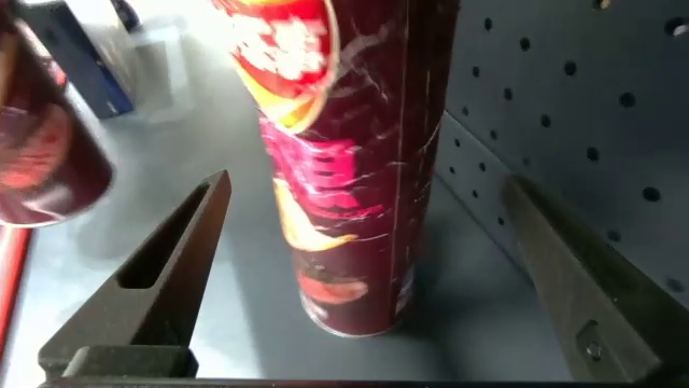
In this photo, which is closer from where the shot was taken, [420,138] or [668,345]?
[668,345]

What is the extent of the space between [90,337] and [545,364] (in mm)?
198

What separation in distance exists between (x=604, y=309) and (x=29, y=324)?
29.0 centimetres

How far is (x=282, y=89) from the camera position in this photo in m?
0.084

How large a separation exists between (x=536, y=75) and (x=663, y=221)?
7.4 centimetres

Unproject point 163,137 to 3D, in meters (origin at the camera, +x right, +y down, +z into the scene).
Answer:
(-0.163, -0.051, 0.318)

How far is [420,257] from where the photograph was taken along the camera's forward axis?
0.739 feet

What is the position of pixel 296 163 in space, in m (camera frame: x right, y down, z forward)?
(-0.013, -0.009, 0.102)

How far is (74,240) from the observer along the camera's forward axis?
25.2 cm

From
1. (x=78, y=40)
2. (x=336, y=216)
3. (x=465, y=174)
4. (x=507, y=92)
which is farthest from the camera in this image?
(x=78, y=40)

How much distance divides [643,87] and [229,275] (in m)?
0.222

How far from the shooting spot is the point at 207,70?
0.386m

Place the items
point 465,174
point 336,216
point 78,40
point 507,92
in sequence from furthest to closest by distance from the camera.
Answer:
point 78,40, point 465,174, point 507,92, point 336,216

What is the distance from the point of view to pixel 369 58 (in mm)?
76

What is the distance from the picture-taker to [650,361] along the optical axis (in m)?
0.063

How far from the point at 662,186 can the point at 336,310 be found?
13.7 centimetres

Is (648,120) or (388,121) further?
(648,120)

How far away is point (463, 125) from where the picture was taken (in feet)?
0.712

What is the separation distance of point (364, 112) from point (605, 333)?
71 millimetres

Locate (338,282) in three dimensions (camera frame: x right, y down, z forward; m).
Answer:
(-0.002, 0.038, 0.148)

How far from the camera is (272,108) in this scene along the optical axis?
0.091 m

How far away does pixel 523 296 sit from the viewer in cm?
20.2

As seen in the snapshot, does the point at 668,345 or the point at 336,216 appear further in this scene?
the point at 336,216
